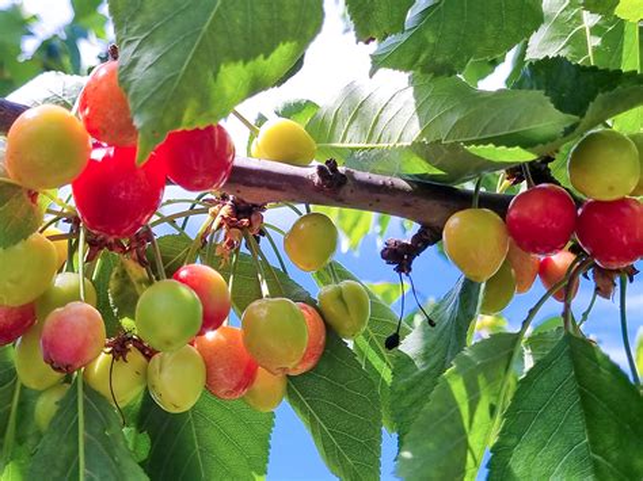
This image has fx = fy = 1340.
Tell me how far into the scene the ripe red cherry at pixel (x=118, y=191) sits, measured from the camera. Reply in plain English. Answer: About 29.0 cm from the camera.
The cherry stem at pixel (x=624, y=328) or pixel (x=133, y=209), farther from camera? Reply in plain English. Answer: The cherry stem at pixel (x=624, y=328) is more distant.
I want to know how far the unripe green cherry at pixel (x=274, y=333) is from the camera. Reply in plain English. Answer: I'd say 32.5 cm.
